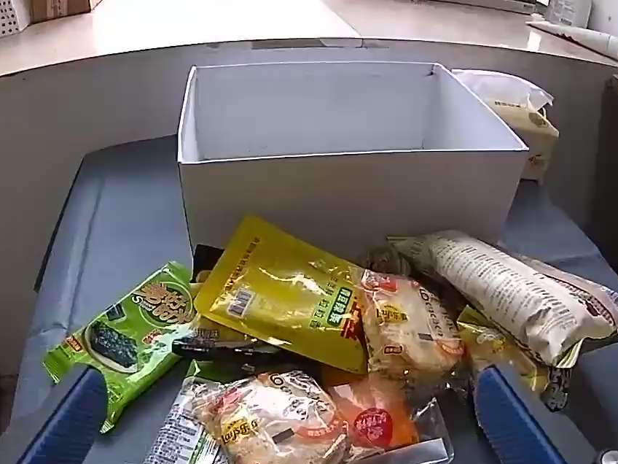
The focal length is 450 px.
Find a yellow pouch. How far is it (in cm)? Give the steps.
Location: (272, 286)
Edges: (218, 262), (359, 317)
Size in pixels = √((359 - 218)² + (317 - 262)²) = 151 px
True size ≈ 10.6 cm
Depth = focal length · true size / size in pixels = 450 · 10.6 / 151 = 31.6 cm
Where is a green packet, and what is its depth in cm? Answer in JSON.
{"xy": [126, 342], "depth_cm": 31.3}
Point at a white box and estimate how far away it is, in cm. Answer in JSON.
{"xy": [348, 155], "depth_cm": 31.8}
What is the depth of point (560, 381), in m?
0.24
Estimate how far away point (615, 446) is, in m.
0.25
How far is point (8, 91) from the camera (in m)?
0.47
